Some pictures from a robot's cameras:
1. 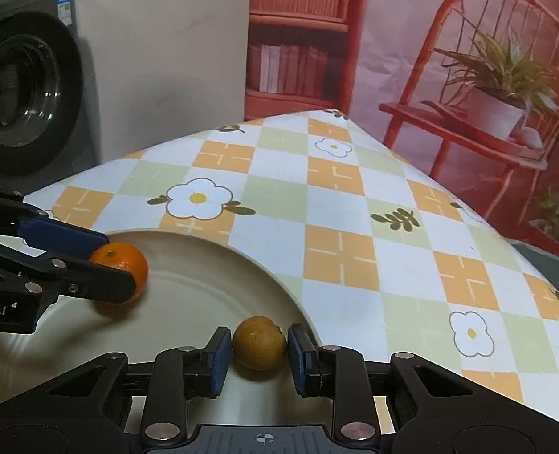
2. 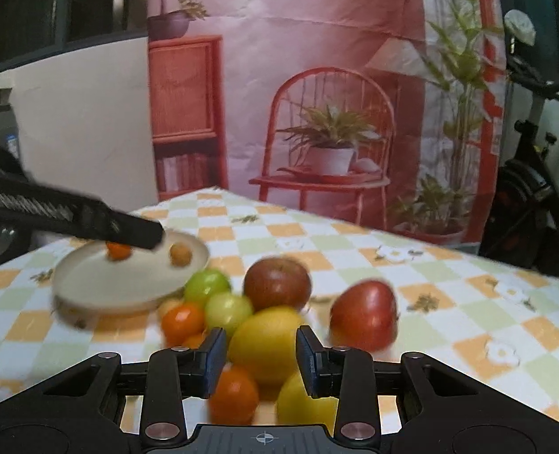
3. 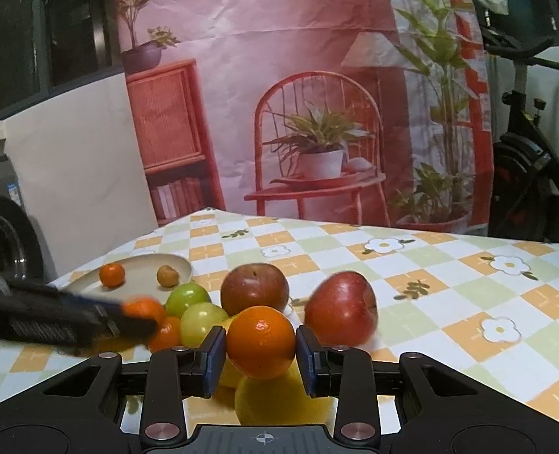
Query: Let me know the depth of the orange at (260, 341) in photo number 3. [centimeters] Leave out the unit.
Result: 12.7
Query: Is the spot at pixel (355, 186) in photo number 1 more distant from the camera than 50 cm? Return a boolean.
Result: False
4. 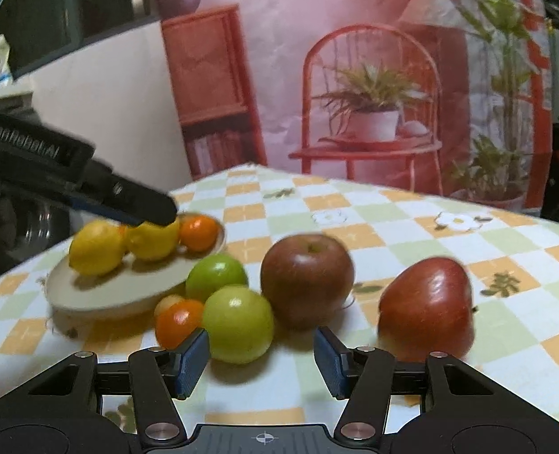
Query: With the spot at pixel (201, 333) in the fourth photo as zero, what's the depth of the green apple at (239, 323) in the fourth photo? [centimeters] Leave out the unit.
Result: 5.8
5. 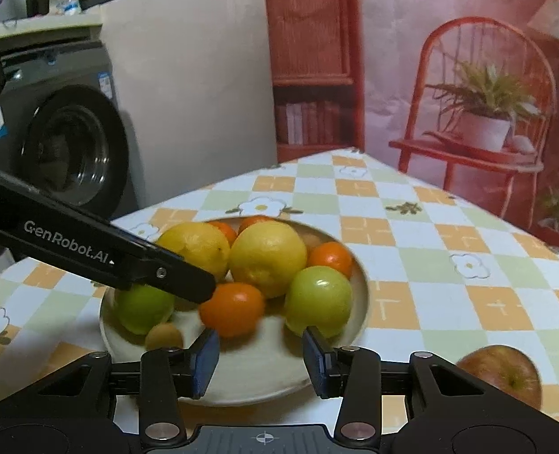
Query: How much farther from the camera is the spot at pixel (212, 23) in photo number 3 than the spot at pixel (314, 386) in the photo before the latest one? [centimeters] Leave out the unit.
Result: 64.9
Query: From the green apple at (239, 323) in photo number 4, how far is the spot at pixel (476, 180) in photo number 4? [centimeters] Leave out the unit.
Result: 104.1
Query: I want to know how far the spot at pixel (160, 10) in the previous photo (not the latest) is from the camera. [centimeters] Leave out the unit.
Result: 70.6
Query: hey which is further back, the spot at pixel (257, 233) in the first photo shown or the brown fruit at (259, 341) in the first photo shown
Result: spot at pixel (257, 233) in the first photo shown
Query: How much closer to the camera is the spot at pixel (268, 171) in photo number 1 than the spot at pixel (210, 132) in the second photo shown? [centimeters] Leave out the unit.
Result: 59.4
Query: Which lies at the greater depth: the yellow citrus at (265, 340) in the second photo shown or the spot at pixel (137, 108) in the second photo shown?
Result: spot at pixel (137, 108) in the second photo shown
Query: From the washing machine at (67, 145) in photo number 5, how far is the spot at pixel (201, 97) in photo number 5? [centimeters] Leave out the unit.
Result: 50.9
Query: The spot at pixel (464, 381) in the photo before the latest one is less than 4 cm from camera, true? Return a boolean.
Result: False
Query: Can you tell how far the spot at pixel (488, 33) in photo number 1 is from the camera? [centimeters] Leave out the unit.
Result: 47.1
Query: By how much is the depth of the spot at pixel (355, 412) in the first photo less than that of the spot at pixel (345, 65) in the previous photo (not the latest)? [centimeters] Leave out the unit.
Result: 74.2
